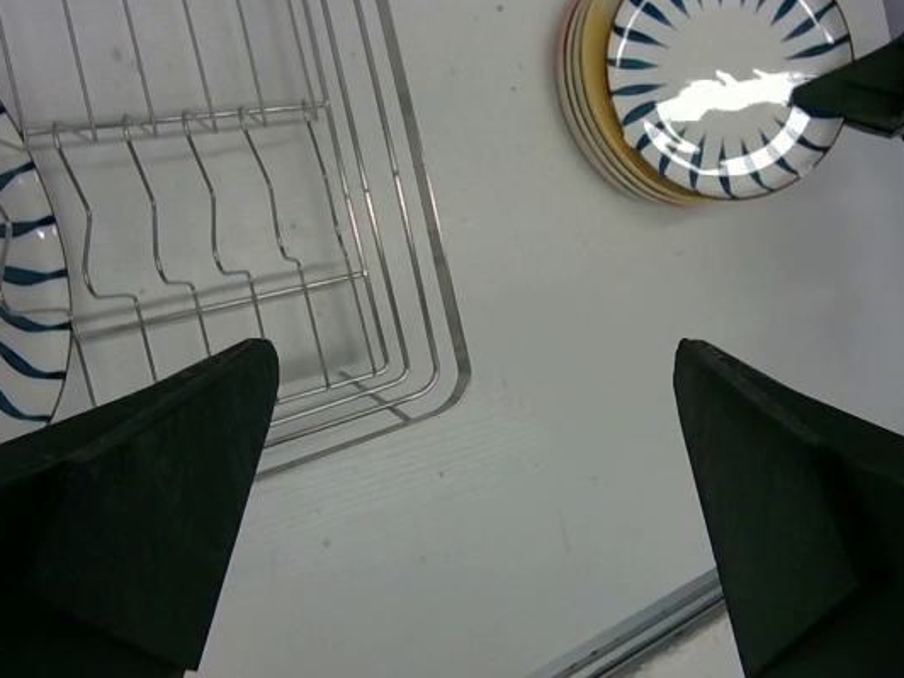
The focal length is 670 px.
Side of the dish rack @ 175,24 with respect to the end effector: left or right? Left
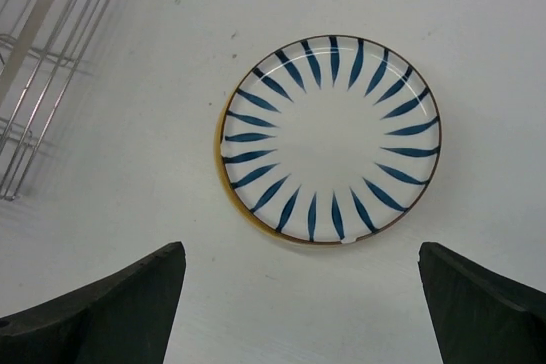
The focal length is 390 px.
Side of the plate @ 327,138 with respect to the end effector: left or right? Right
